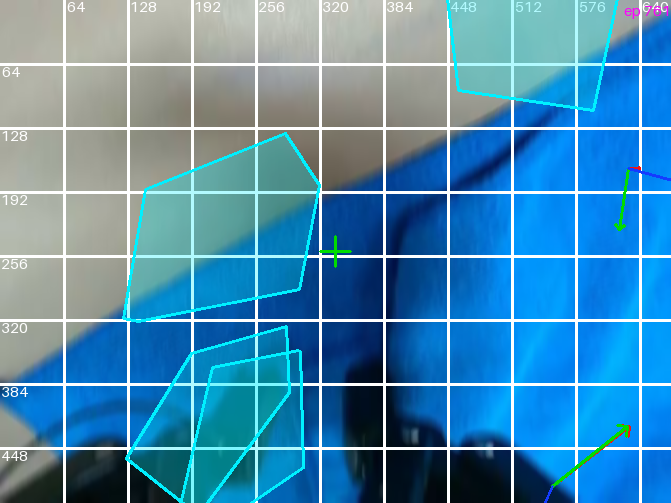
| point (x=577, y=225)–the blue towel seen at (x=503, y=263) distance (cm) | 3.8 |
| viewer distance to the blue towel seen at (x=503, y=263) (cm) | 13.9 |
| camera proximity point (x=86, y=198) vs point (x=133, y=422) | point (x=86, y=198) |
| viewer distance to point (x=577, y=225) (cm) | 15.2 |
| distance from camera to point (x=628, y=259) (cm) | 15.8 |
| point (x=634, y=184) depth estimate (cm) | 14.9 |
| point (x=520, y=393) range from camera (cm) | 17.8 |
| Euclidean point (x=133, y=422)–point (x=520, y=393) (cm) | 16.7 |
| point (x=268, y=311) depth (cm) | 15.6 |
